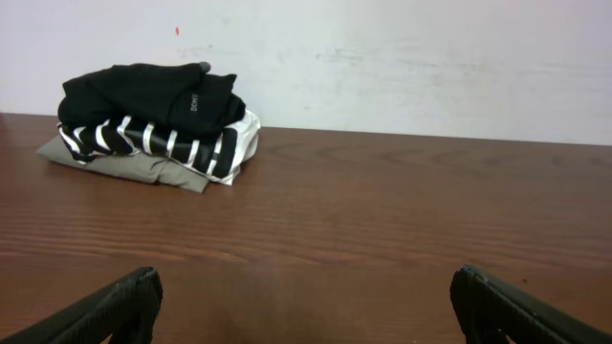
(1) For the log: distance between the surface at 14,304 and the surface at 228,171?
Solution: Around 24.0 cm.
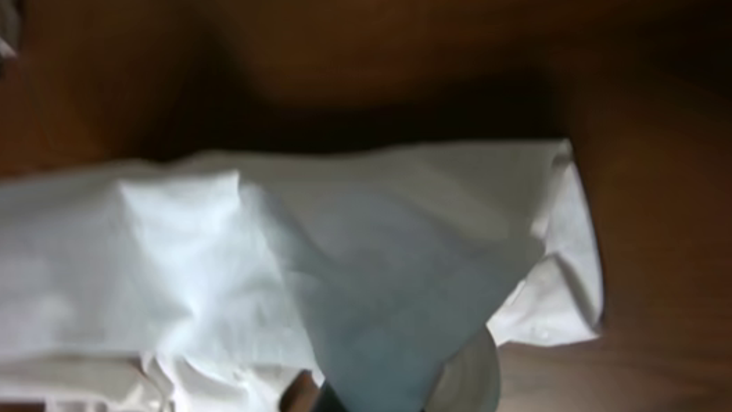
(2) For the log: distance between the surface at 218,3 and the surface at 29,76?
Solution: Around 26.2 cm.
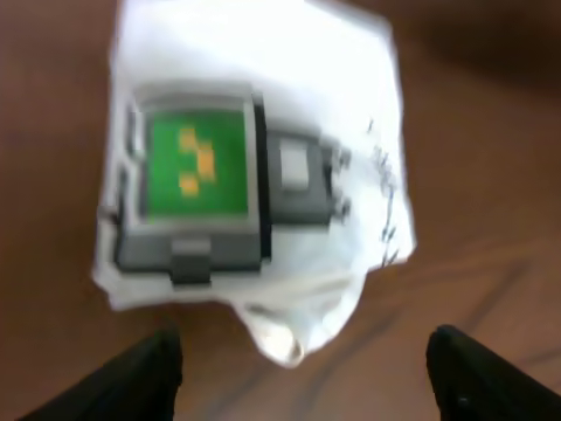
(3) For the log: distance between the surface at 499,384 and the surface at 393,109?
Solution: Around 23.5 cm.
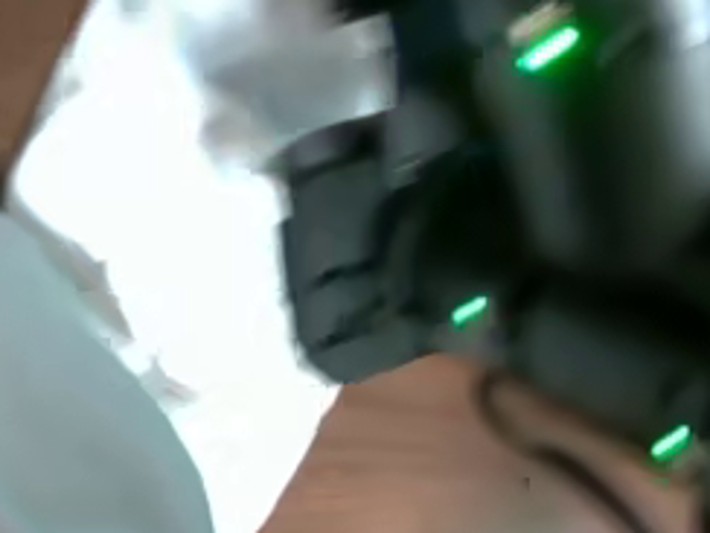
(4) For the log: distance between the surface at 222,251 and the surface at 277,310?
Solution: Around 3.7 cm.
